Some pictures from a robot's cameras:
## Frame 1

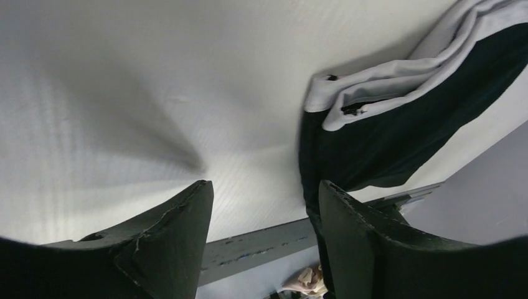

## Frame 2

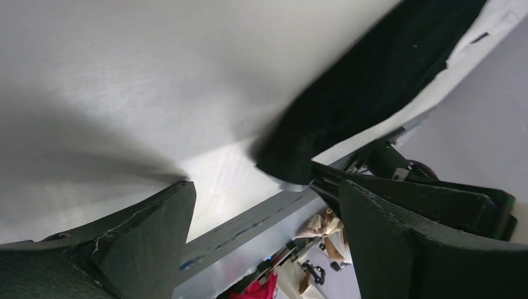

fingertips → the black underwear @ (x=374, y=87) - 10.9 centimetres
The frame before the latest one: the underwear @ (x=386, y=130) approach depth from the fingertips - 5.5 centimetres
